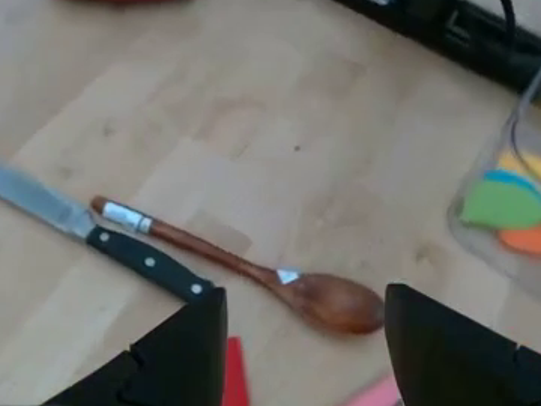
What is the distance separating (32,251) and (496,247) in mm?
350

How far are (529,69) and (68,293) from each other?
455 mm

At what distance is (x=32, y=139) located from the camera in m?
0.369

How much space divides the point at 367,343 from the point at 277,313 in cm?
6.6

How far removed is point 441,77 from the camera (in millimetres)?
481

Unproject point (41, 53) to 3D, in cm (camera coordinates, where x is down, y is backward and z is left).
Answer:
(-12.8, -41.2, 19.6)

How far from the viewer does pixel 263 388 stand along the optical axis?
12.13 inches

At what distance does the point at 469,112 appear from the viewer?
1.521 feet

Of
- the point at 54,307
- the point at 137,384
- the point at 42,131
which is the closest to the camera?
the point at 137,384

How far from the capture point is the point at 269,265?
0.352 m

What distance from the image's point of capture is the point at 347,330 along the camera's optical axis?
326mm

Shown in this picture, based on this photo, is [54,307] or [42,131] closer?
[54,307]

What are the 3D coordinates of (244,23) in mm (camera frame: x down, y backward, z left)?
(-172, -471, 26)

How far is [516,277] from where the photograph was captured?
382 mm

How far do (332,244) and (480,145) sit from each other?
0.181 m

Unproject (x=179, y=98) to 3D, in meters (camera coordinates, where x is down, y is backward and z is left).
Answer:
(-0.088, -0.413, 0.077)

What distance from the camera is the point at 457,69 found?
48.9 cm

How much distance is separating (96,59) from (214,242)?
0.199m

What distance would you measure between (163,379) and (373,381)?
0.287 meters

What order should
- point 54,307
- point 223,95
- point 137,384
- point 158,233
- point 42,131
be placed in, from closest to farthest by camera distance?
point 137,384, point 54,307, point 158,233, point 42,131, point 223,95

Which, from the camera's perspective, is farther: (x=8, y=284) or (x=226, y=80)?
(x=226, y=80)

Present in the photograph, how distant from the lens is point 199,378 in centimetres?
7.8

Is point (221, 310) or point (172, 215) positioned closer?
point (221, 310)
